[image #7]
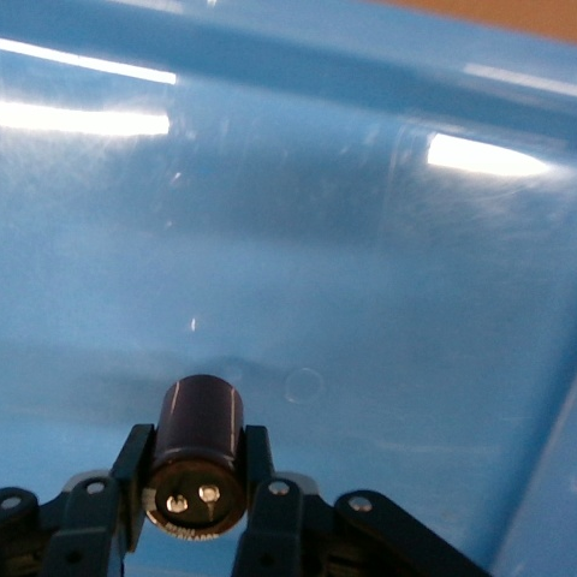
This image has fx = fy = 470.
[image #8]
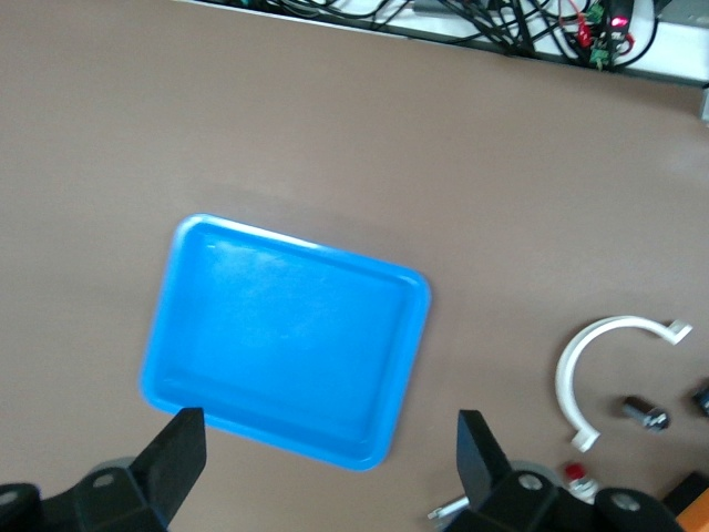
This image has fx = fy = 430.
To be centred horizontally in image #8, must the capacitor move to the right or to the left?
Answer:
Left.
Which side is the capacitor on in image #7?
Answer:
Left.
